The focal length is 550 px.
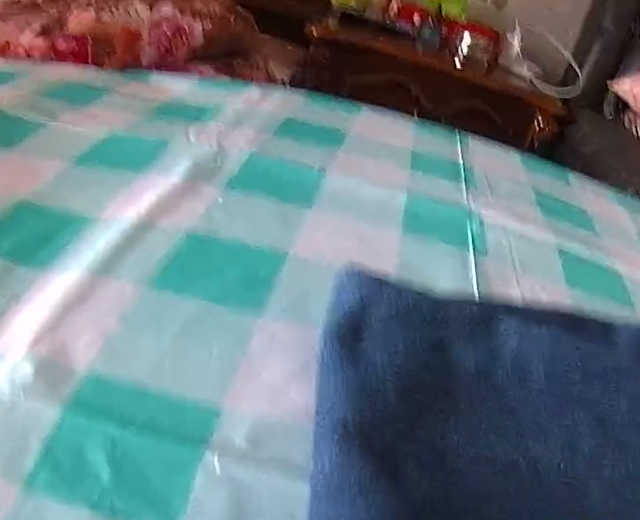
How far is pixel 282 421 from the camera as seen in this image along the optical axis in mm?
193

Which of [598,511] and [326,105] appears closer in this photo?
[598,511]

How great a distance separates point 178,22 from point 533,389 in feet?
3.127

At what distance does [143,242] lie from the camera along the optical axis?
10.76 inches

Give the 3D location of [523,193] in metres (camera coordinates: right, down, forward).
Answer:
(0.174, -0.064, 0.453)

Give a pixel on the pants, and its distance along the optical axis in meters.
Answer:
(559,481), 0.175 meters

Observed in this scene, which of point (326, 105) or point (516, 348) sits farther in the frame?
point (326, 105)

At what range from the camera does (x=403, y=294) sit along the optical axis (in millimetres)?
247

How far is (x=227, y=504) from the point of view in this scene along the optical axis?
0.524 ft

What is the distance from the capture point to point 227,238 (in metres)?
0.289

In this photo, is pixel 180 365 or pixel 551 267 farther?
pixel 551 267

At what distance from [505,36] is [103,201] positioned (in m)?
1.233

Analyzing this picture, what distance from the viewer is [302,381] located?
0.696 feet

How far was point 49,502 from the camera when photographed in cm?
14.7

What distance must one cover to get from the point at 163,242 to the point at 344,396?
13.7 cm

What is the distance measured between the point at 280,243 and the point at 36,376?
0.147m

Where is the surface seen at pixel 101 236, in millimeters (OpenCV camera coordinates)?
(-115, -17, 273)

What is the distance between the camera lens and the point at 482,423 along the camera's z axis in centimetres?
19.3

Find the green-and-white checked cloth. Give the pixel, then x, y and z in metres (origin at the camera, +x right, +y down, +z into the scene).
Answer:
[28, 304], at (-0.131, 0.013, 0.221)
